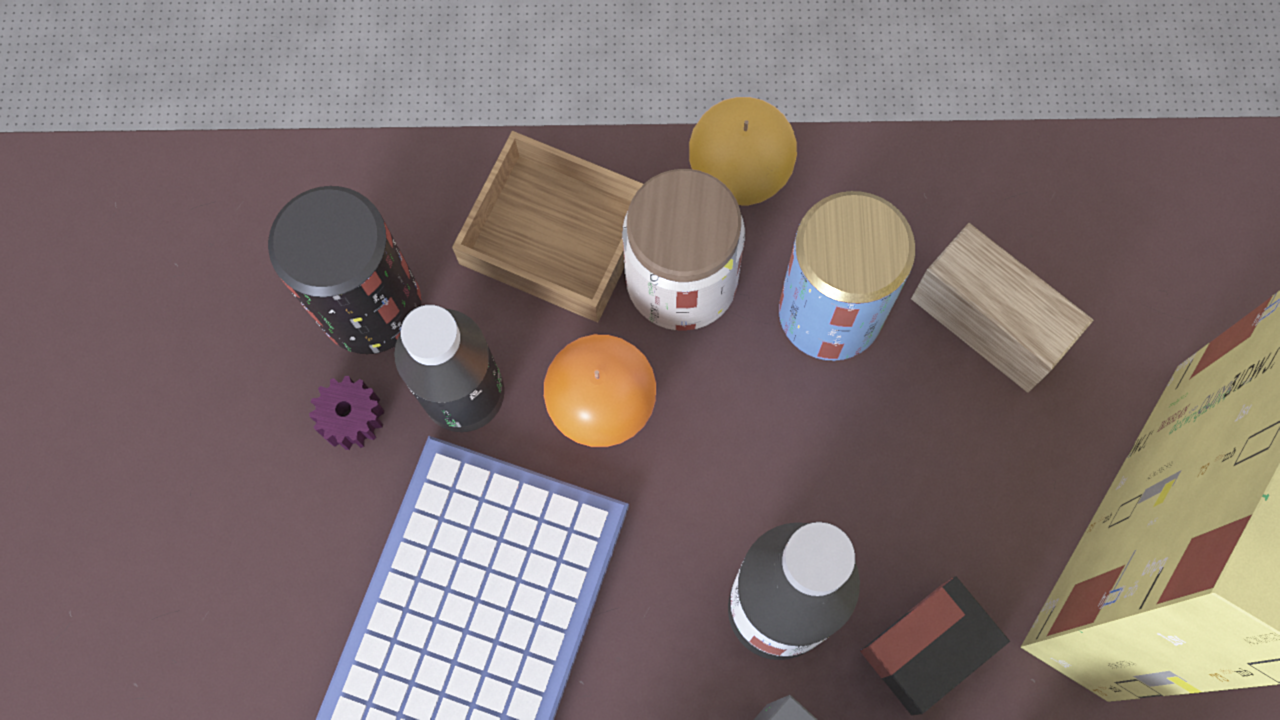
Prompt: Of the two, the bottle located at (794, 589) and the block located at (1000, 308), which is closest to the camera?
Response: The bottle

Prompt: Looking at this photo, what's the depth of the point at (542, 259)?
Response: 87.0cm

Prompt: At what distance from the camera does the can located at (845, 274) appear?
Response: 73.7cm

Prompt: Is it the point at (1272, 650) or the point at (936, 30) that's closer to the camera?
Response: The point at (1272, 650)

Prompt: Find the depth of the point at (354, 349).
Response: 84.4cm

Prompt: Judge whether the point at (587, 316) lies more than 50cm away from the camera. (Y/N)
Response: Y

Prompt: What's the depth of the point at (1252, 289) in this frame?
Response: 85.8cm

